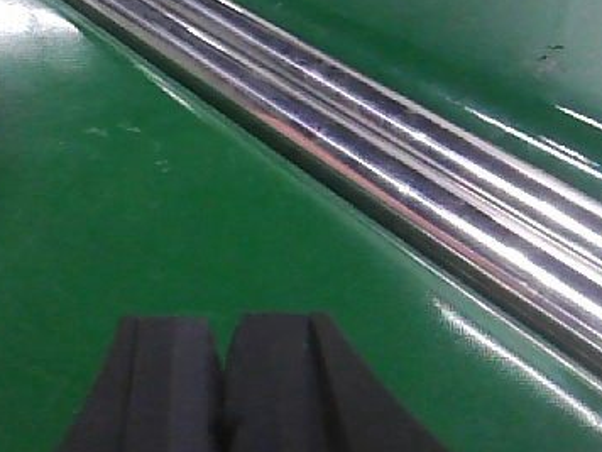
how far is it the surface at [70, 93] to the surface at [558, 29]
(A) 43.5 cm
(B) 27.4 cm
B
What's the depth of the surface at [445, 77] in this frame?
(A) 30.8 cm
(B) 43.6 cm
B
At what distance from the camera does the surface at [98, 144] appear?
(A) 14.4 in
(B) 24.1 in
A
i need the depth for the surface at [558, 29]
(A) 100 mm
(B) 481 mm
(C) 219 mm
B
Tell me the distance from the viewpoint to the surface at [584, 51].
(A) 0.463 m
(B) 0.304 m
A
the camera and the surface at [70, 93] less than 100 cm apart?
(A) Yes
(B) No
A
